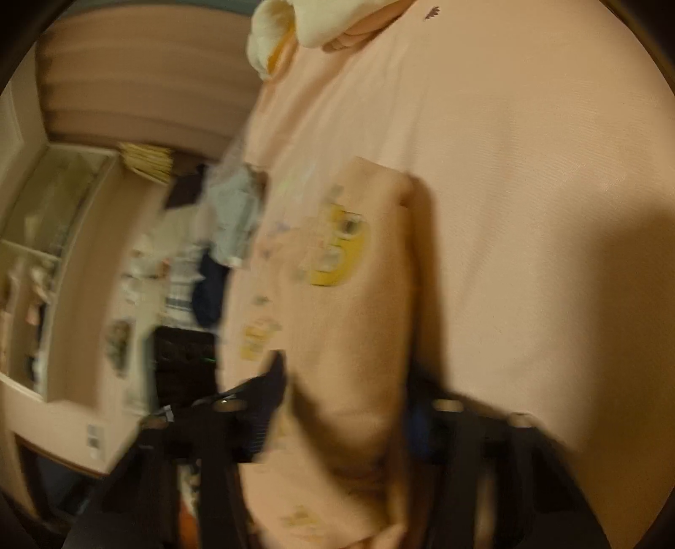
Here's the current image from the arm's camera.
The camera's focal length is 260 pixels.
The actual distance between the surface at (423, 138) and the surface at (366, 153) is close to 6.3 cm.
The actual distance between the surface at (377, 375) and the surface at (229, 244) is close to 64.7 cm.
The actual distance between the surface at (470, 309) and the surface at (396, 191) is close to 6.3 cm.
Of the surface at (366, 153) and the surface at (396, 191), the lower depth value goes to the surface at (396, 191).
The distance from the camera to the surface at (423, 138) is 11.7 cm.
The surface at (149, 375) and the surface at (377, 375) differ in depth, and the closer of them is the surface at (377, 375).
The range from the camera to the surface at (229, 244) is 63.9 cm.
